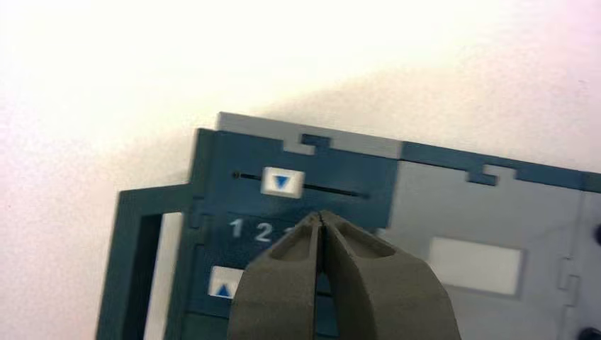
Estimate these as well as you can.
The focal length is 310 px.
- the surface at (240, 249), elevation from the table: 8.7 cm
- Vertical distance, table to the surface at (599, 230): 8.7 cm
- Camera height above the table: 25.0 cm
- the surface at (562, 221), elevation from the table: 8.7 cm
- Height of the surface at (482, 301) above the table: 8.6 cm
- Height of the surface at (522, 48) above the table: 0.0 cm
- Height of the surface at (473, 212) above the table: 8.6 cm
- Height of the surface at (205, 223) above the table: 8.7 cm
